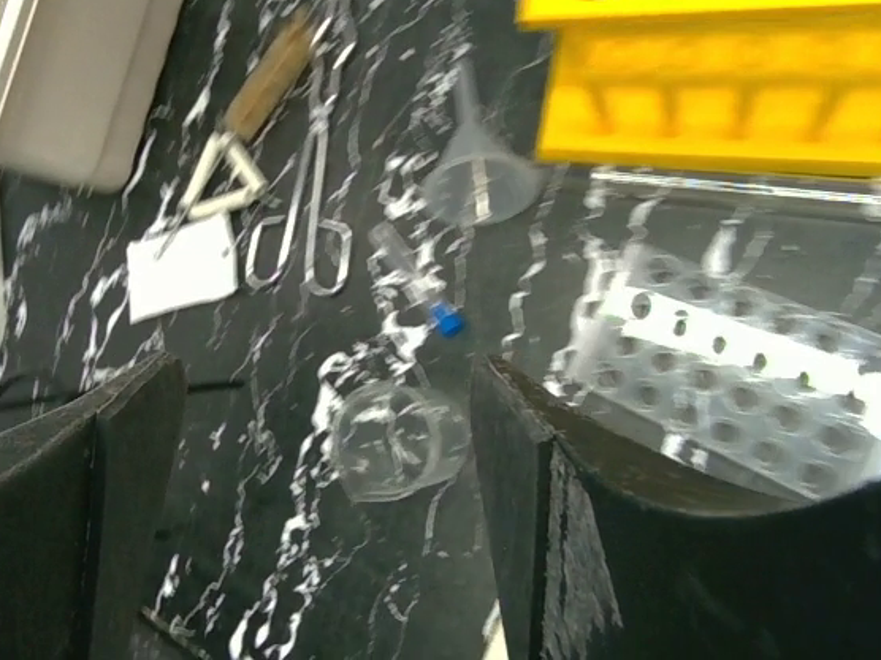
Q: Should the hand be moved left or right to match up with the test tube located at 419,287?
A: right
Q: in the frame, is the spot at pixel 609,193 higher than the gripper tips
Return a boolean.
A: True
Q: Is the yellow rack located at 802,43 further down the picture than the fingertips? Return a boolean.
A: False
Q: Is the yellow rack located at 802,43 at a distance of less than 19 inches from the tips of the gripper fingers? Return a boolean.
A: True
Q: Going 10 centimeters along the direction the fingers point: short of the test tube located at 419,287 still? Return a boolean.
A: True
